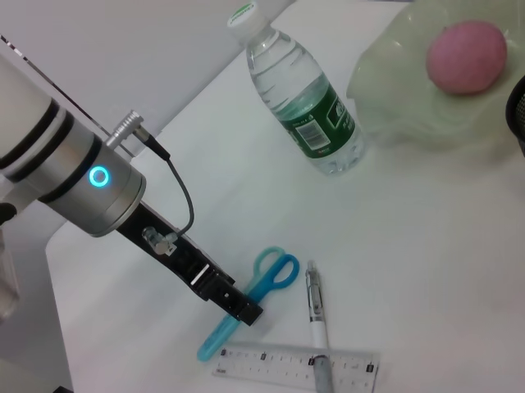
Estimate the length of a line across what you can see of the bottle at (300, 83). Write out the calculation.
Real size ≈ 5.8 cm
Edge pixels: (267, 106), (321, 70)
Size in pixels = √((321 - 267)² + (106 - 70)²) = 65 px
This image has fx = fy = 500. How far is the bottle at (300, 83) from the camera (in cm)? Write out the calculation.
Depth = focal length × real size / size in pixels = 500 × 5.8 / 65 = 44.6 cm
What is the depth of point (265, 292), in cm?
44.5
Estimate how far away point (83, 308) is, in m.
0.615
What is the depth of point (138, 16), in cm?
77.1
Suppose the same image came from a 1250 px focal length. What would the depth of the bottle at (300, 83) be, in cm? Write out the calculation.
Depth = focal length × real size / size in pixels = 1250 × 5.8 / 65 = 111.5 cm
